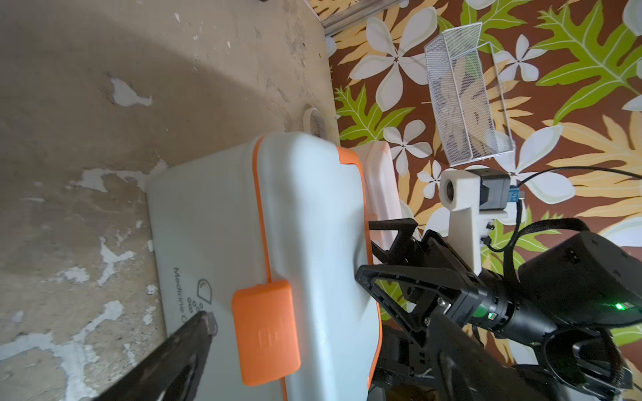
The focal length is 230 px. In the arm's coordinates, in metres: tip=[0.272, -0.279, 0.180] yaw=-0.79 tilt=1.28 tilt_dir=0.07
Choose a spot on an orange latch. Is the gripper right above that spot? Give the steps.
Orange latch: pixel (265, 333)
Going straight down, the gripper lands at: (104, 309)
Error right in the image: about 0.015 m
Error up in the image: about -0.008 m
Image right, in the arm's axes = (cos(yaw), sin(yaw)) = (cos(-0.79), sin(-0.79)) = (0.704, -0.710)
Image up, in the arm's axes = (-sin(yaw), cos(yaw)) = (0.710, 0.704)
Move = error right * image right + error up * image up = 0.015 * (0.704, -0.710) + (-0.008) * (0.710, 0.704) = (0.005, -0.016) m
Target = tip + move = (0.272, -0.279) + (0.005, -0.016) = (0.277, -0.295) m
Length of the move = sqrt(0.005^2 + (-0.016)^2) = 0.017 m
Lined up (within 0.02 m)? 0.017 < 0.02, so yes
